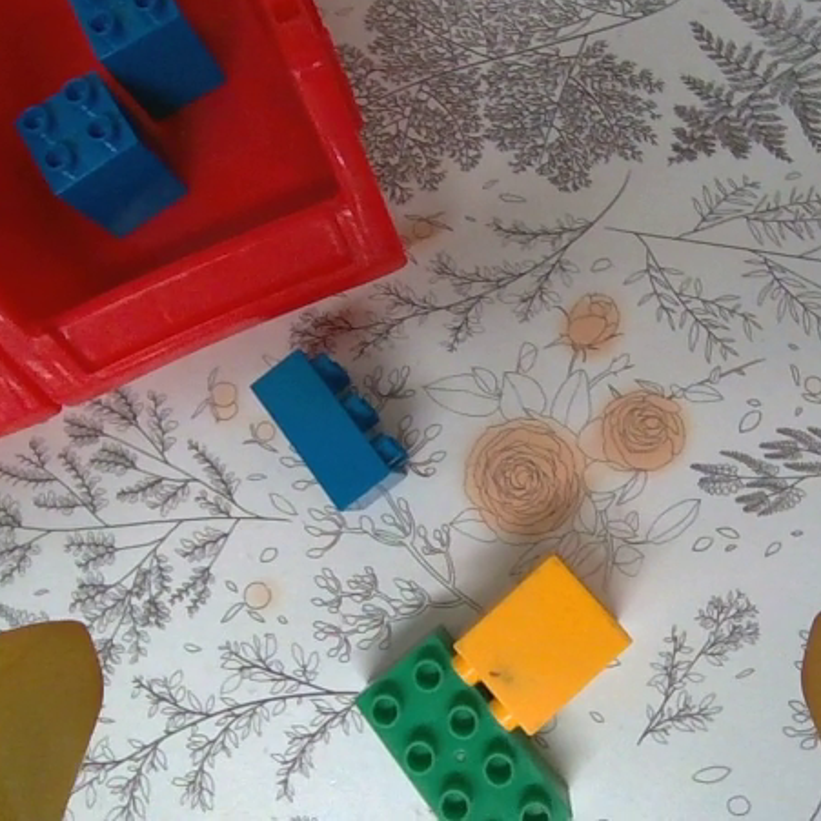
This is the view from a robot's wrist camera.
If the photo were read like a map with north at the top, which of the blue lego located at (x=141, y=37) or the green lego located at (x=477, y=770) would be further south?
the green lego

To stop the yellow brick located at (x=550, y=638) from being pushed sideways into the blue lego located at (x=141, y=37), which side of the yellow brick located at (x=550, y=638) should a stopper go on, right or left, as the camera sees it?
left

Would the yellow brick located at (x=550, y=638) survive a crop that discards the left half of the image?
yes

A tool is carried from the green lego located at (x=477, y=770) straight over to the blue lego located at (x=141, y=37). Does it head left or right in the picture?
left

